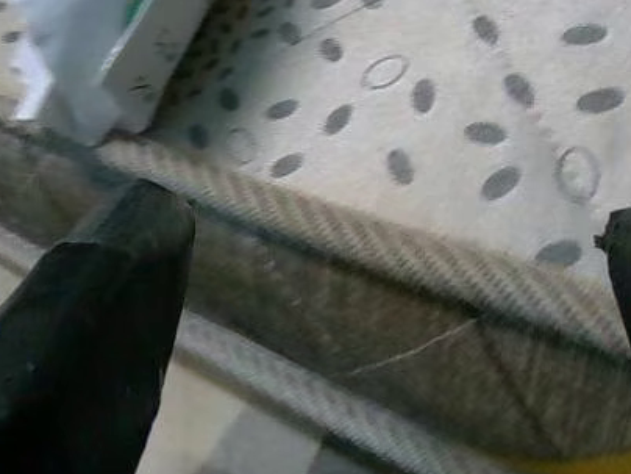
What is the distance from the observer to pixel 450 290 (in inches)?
5.01

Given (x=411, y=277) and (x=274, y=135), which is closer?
(x=411, y=277)

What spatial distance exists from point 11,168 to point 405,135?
0.14m

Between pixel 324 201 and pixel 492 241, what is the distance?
41 millimetres

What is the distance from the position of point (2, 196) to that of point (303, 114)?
13.2 centimetres

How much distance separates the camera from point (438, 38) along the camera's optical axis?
152 millimetres

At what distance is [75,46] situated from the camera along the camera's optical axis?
165 mm

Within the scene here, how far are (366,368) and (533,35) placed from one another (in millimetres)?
90

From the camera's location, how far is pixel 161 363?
3.57 inches

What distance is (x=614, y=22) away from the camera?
0.440ft

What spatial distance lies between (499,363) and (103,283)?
8.5cm

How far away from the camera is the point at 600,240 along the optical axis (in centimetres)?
11.6

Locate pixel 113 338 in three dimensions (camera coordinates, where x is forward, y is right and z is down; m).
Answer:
(0.070, -0.022, 0.011)

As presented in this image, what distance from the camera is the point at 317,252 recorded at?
0.14m

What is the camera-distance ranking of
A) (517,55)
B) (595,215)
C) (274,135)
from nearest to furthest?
1. (595,215)
2. (517,55)
3. (274,135)

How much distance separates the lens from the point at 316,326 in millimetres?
159

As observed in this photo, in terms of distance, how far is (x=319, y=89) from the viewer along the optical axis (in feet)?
0.53

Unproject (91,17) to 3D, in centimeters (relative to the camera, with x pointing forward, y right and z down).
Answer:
(16.5, -5.8, -5.7)

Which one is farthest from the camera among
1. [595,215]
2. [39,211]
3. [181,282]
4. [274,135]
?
[39,211]

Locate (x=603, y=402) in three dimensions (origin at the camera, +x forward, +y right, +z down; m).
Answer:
(0.115, 0.053, 0.030)

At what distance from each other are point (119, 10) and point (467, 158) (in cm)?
10.1

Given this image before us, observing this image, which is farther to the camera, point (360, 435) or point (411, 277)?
point (360, 435)
